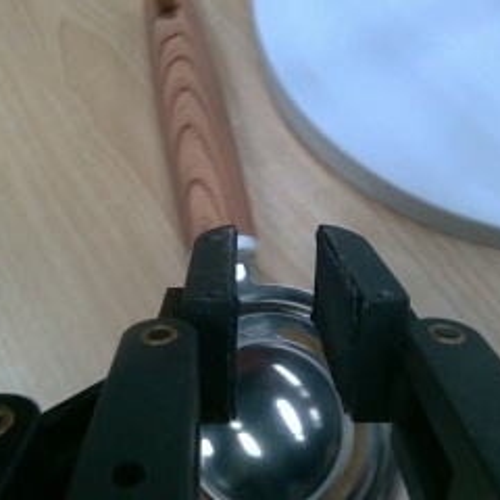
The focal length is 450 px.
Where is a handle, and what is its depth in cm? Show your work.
Position in the image: (201, 151)
Edge pixels: (160, 126), (226, 111)
Size in pixels = sqrt((226 - 160)^2 + (126 - 111)^2) = 68 px
Real size ≈ 2.3 cm
Depth = focal length * real size / size in pixels = 450 * 2.3 / 68 = 15.2 cm
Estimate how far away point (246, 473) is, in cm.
9.0
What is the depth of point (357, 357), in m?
0.077
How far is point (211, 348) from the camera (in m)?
0.076
